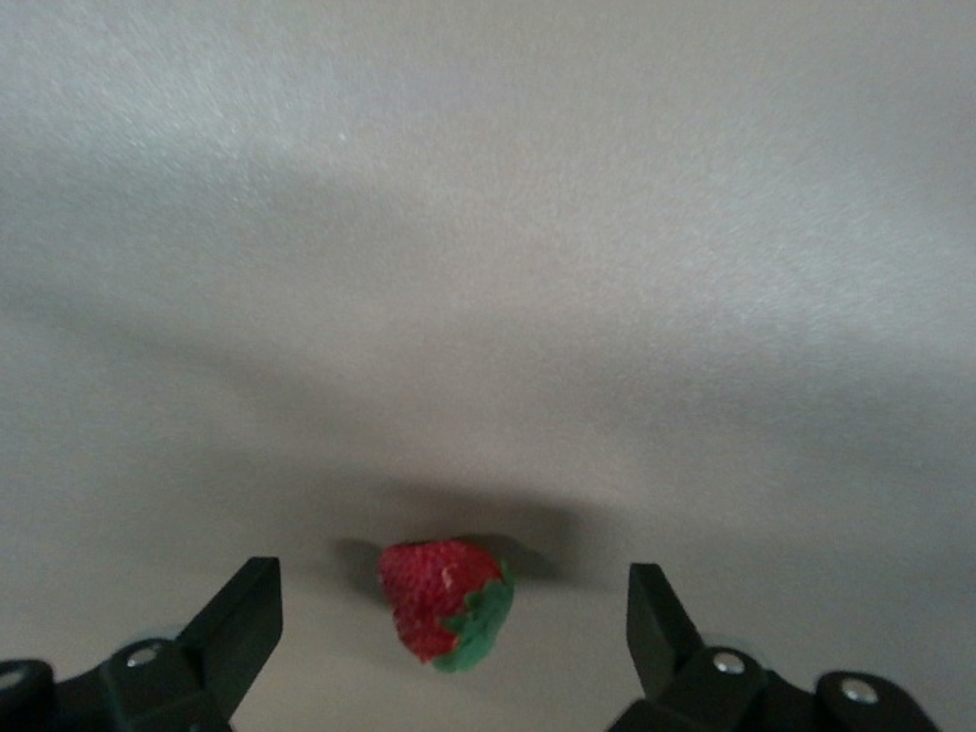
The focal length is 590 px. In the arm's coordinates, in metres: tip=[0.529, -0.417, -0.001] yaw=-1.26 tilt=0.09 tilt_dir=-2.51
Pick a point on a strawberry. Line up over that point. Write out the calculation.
Strawberry: at (449, 590)
Spot straight below the gripper: (455, 596)
Error right in the picture ≈ -0.001 m
Error up in the picture ≈ 0.011 m
Picture right, in the arm's axes = (cos(yaw), sin(yaw)) = (cos(-1.26), sin(-1.26)) = (0.306, -0.952)
Picture up, in the arm's axes = (-sin(yaw), cos(yaw)) = (0.952, 0.306)
Move = error right × picture right + error up × picture up = -0.001 × (0.306, -0.952) + 0.011 × (0.952, 0.306) = (0.010, 0.004) m
Target = tip + move = (0.529, -0.417) + (0.010, 0.004) = (0.539, -0.413) m
Distance to move = √(0.010² + 0.004²) = 0.011 m
Already lined up (within 0.02 m)? 0.011 < 0.02, so yes
